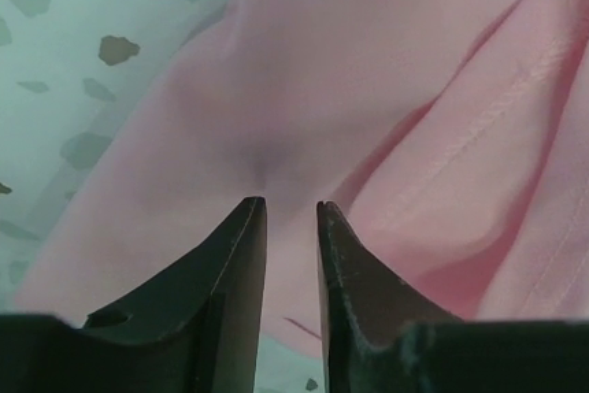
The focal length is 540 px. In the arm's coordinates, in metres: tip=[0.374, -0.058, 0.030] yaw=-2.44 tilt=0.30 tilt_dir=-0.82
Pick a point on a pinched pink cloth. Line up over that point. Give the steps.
Pinched pink cloth: at (480, 44)
Going straight down, the gripper lands at: (292, 183)
Error right in the image ≈ 0.050 m
Error up in the image ≈ 0.043 m
Image right, in the arm's axes = (cos(yaw), sin(yaw)) = (cos(-2.44), sin(-2.44)) = (-0.764, -0.645)
Image up, in the arm's axes = (-sin(yaw), cos(yaw)) = (0.645, -0.764)
Move = error right × image right + error up × image up = 0.050 × (-0.764, -0.645) + 0.043 × (0.645, -0.764) = (-0.010, -0.065) m
Target = tip + move = (0.374, -0.058) + (-0.010, -0.065) = (0.364, -0.123) m
Distance to move = √((-0.010)² + (-0.065)²) = 0.066 m
Lined up before moving (within 0.02 m)? 0.066 ≥ 0.02, so no
